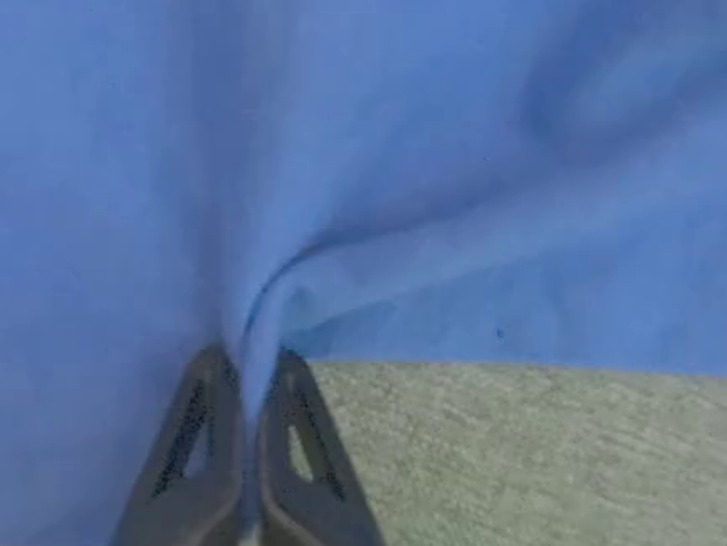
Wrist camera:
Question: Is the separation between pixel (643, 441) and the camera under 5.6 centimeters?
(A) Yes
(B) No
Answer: (B)

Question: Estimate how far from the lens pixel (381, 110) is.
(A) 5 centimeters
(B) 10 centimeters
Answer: (B)

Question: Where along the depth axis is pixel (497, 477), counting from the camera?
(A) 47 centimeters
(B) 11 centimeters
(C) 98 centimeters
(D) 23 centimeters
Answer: (B)

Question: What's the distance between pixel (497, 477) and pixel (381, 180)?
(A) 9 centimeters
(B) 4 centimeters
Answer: (B)

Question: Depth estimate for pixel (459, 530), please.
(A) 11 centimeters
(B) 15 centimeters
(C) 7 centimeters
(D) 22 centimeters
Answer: (A)

